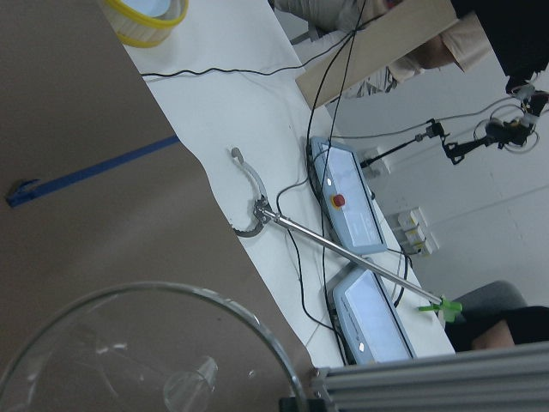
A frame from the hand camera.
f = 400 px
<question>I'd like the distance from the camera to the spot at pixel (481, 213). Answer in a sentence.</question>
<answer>It's 2.188 m away.</answer>
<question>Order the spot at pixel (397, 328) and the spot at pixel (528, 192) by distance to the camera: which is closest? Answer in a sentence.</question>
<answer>The spot at pixel (397, 328) is closer.</answer>
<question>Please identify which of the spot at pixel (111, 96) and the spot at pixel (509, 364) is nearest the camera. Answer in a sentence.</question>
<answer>The nearer one is the spot at pixel (509, 364).</answer>
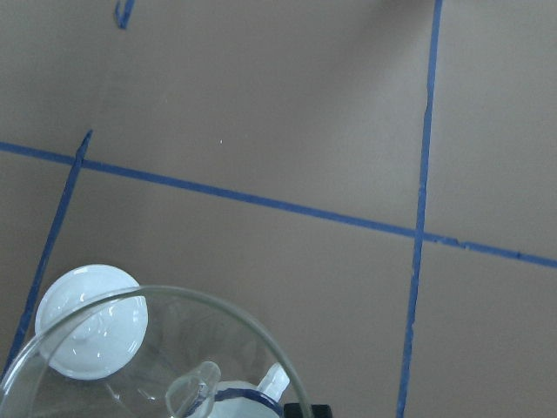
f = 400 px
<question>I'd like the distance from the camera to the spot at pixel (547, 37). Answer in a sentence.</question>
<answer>It's 0.571 m away.</answer>
